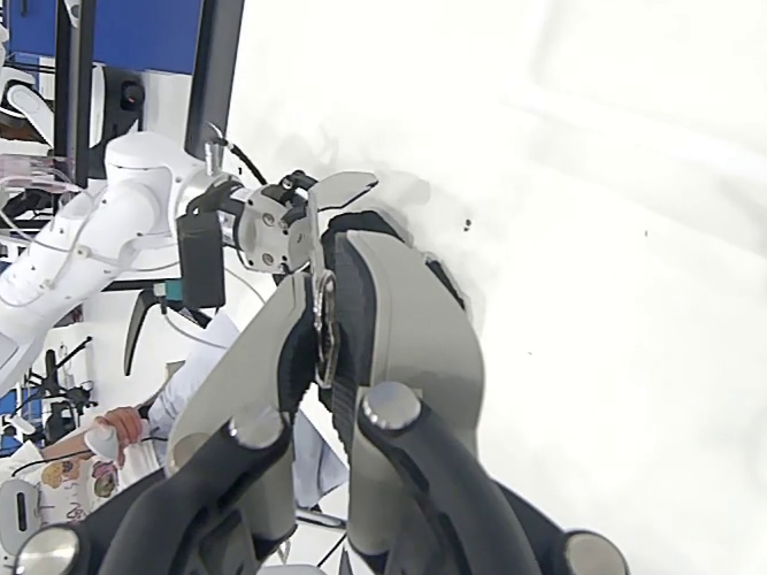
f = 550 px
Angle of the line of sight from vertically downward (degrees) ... 51
